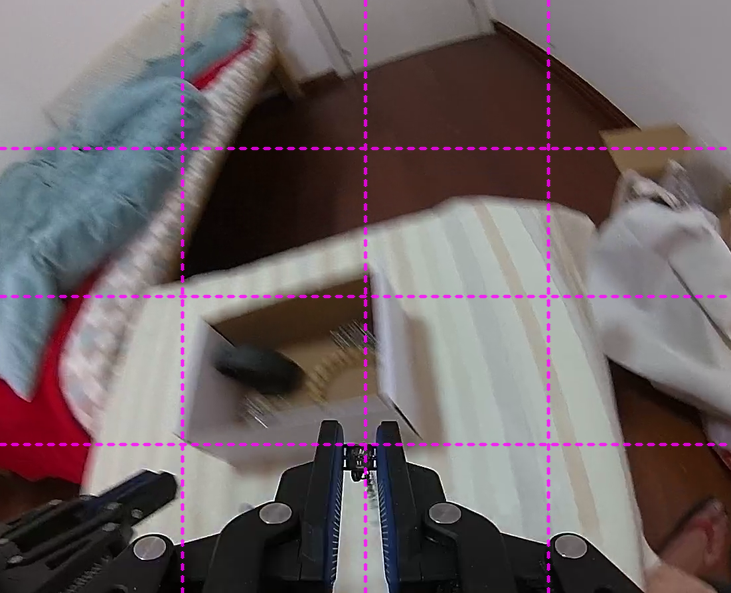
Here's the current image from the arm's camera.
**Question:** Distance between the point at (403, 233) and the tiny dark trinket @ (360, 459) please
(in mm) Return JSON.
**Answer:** {"answer_mm": 350}

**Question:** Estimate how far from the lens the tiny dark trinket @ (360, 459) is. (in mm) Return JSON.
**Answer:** {"answer_mm": 120}

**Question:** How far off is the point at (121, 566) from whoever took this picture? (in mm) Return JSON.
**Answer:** {"answer_mm": 52}

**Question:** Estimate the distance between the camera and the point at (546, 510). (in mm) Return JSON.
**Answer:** {"answer_mm": 229}

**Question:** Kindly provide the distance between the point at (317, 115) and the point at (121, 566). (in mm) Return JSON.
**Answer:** {"answer_mm": 2123}

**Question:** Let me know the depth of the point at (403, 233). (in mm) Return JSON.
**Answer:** {"answer_mm": 446}

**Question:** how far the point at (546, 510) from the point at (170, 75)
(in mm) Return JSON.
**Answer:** {"answer_mm": 2293}

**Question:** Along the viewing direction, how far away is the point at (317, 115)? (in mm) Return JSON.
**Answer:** {"answer_mm": 1928}

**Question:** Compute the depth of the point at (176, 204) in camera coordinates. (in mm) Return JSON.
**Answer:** {"answer_mm": 817}

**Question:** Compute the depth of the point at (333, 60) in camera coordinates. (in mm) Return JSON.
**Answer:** {"answer_mm": 2093}

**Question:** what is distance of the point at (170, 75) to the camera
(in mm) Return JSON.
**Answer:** {"answer_mm": 1737}

